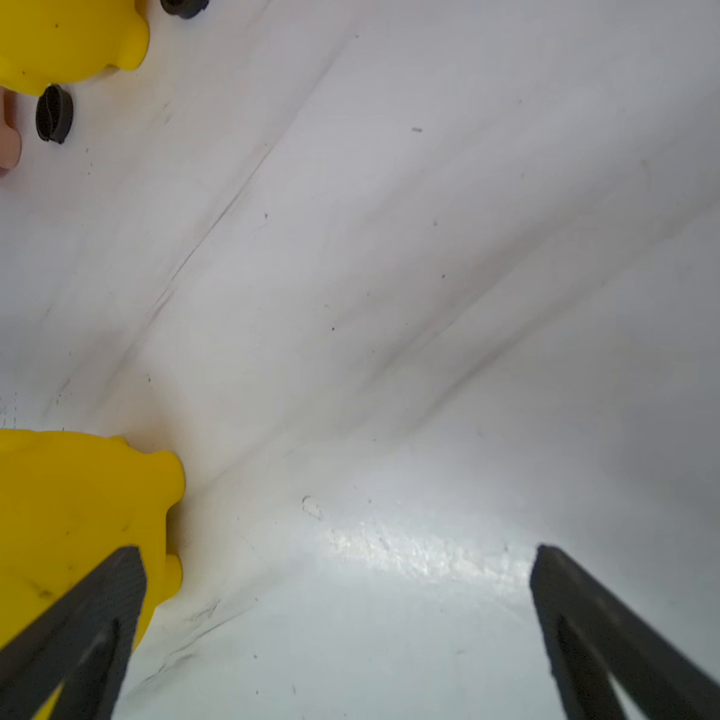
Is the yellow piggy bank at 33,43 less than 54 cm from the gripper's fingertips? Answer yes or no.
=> yes
